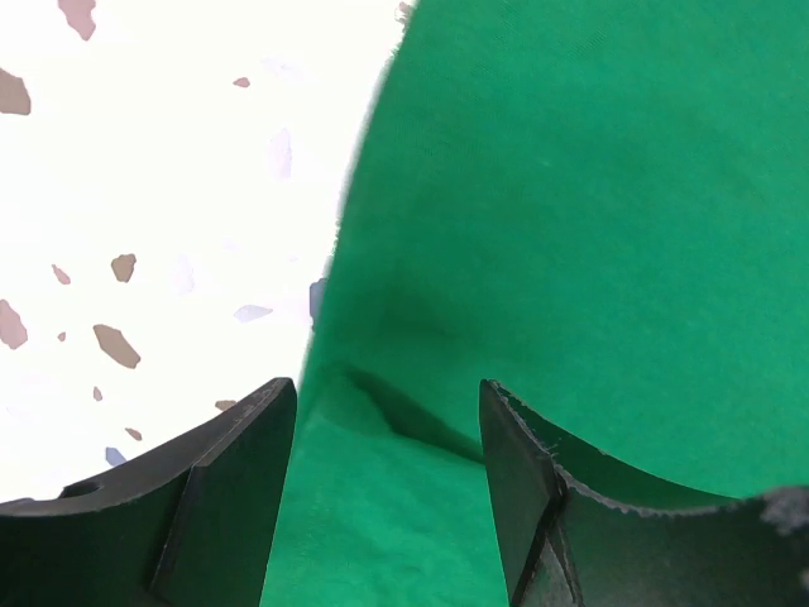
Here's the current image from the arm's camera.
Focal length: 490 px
would 84 mm of forward travel leave the gripper short of the green cloth at (577, 218) Answer: no
to reach the green cloth at (577, 218) do the jaws go right? Answer: yes
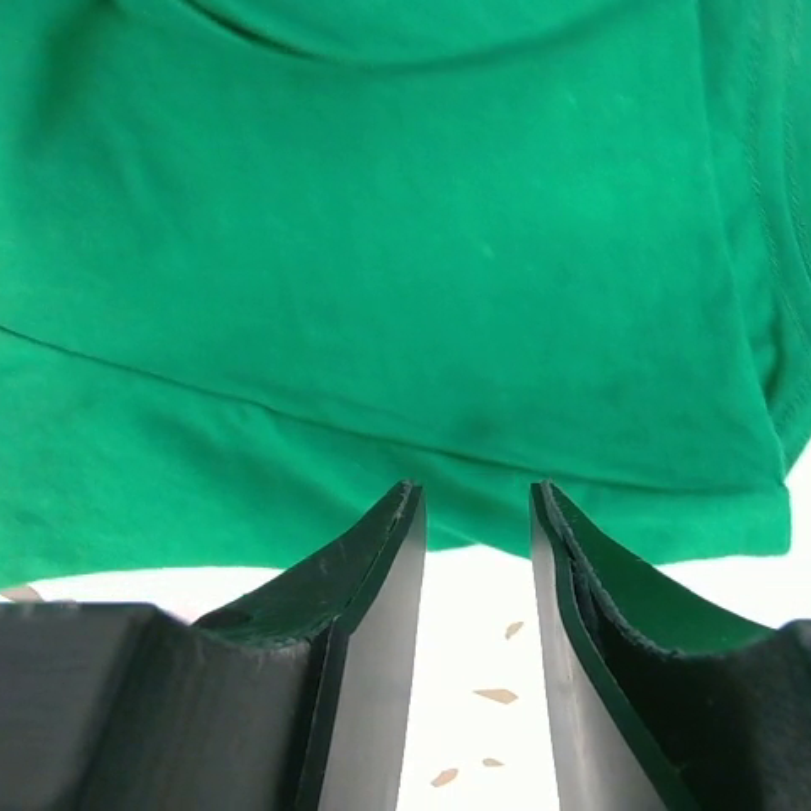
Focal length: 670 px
would 100 mm of forward travel leave the gripper short of the green cloth at (274, 261) Answer: no
to reach the green cloth at (274, 261) do the jaws go right? Answer: no
